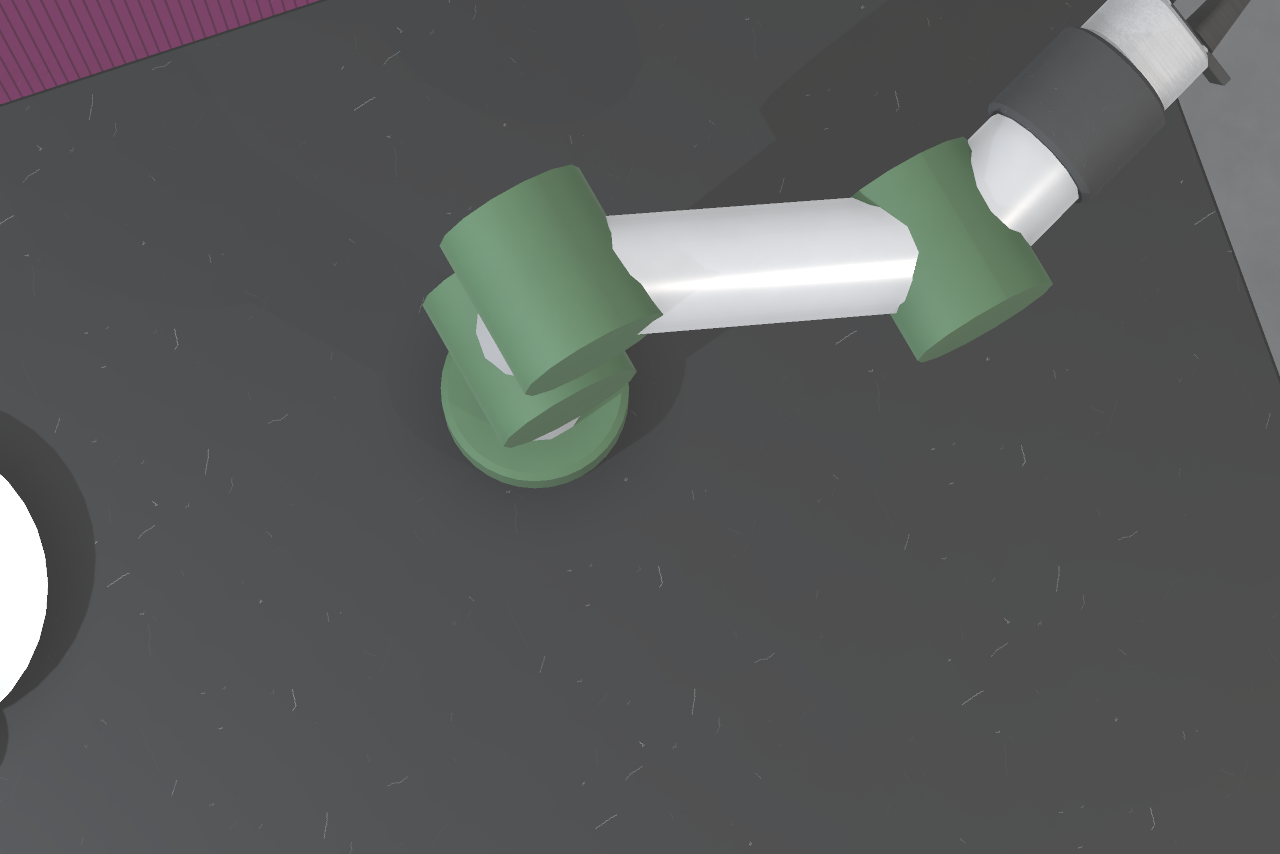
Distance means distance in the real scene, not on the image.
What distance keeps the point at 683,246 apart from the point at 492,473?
323mm

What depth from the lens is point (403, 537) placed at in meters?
2.582

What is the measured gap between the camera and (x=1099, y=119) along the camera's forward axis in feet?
7.654

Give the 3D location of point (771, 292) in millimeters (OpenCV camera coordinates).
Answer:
(67, -68, 2299)

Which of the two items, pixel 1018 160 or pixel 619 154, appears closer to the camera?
pixel 1018 160

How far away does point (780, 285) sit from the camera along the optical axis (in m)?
2.299

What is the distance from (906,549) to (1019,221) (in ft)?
1.011

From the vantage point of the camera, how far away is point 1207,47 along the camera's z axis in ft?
7.812

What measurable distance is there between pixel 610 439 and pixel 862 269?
29.5cm

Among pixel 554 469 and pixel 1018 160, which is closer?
pixel 1018 160

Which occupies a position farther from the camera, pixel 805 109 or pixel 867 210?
pixel 805 109

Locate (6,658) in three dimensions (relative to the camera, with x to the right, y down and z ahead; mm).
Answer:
(-357, 130, 2549)

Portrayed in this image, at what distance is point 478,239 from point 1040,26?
502 millimetres

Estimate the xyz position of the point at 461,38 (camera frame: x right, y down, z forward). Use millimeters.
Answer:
(-104, -226, 2629)

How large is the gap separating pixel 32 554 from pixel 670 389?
1.229ft

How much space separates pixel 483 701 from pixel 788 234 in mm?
403

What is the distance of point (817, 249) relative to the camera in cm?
230.3

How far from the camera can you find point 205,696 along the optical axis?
2.566m

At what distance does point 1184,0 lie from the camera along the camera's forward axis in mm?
3517

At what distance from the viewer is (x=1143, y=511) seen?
2.586 m

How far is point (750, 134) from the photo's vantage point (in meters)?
2.621
